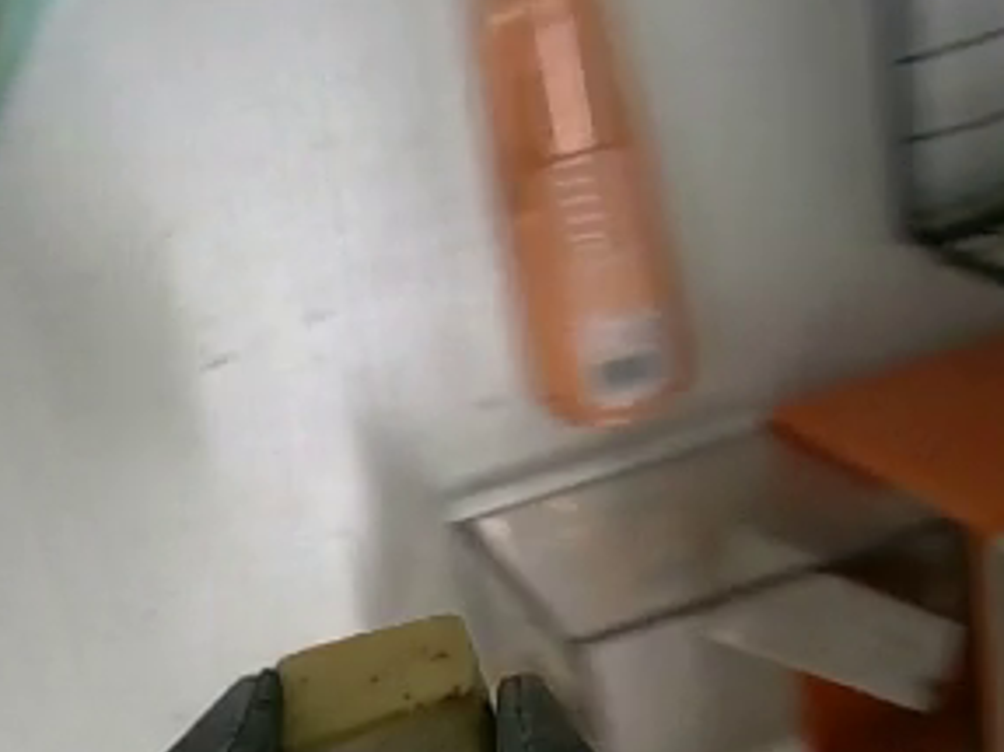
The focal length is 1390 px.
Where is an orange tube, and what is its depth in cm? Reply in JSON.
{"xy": [596, 274], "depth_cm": 23.7}
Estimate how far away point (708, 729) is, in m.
0.292
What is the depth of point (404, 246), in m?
0.240
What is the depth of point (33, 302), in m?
0.226
